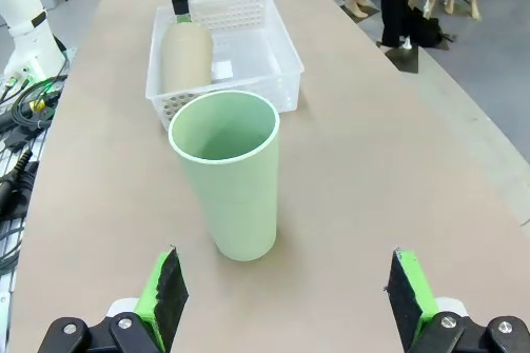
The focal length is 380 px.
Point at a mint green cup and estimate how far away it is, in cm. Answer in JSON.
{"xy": [223, 135], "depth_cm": 34.3}
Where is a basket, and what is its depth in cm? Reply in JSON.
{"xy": [256, 60], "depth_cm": 65.9}
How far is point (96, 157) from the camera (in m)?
0.502
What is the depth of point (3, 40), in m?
2.967
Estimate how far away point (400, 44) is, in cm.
225.5
